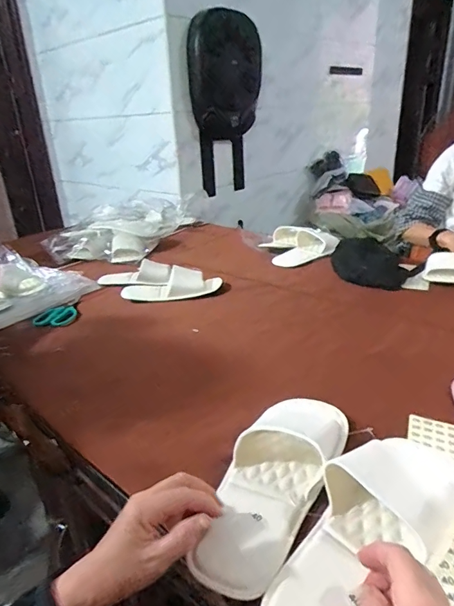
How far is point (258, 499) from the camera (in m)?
0.424
